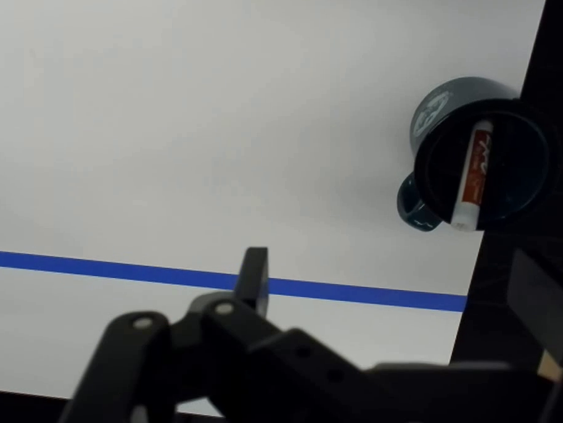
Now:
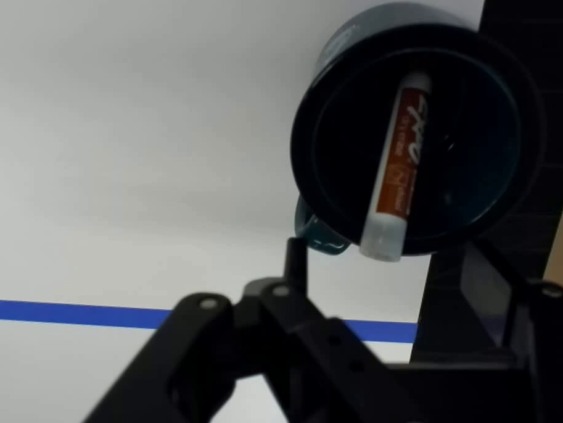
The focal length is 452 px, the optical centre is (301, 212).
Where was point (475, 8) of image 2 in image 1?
[520, 78]
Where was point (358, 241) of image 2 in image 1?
[449, 219]
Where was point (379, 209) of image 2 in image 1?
[463, 199]
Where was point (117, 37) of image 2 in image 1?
[289, 93]
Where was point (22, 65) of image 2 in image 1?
[223, 107]
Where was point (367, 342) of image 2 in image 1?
[428, 310]
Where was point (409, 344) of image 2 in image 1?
[459, 313]
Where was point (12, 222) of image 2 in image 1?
[189, 210]
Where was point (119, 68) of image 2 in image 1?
[286, 111]
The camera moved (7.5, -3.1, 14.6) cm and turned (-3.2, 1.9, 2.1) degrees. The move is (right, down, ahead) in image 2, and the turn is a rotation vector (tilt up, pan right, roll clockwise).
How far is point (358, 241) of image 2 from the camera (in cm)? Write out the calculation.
Same point in image 1: (449, 219)
Lens distortion: small
Corrected for the turn = (449, 219) rotated by (3.2, -1.9, -2.1) degrees = (432, 189)
Disparity in x = 432 - 358 = 74 px
Pixels from centre = 432 - 301 = 131 px
Depth = (focal length × move right - pixels from centre × move ahead) / disparity = (452 × 7.5 - 131 × 14.6) / 74 = (3390 - 1912.6) / 74 = 1477.4 / 74 = 20.0 cm
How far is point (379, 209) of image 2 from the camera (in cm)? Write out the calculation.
Same point in image 1: (463, 199)
Lens distortion: small
Corrected for the turn = (463, 199) rotated by (3.2, -1.9, -2.1) degrees = (446, 168)
Disparity in x = 446 - 379 = 67 px
Pixels from centre = 446 - 301 = 145 px
Depth = (focal length × move right - pixels from centre × move ahead) / disparity = (452 × 7.5 - 145 × 14.6) / 67 = (3390 - 2117) / 67 = 1273 / 67 = 19.0 cm
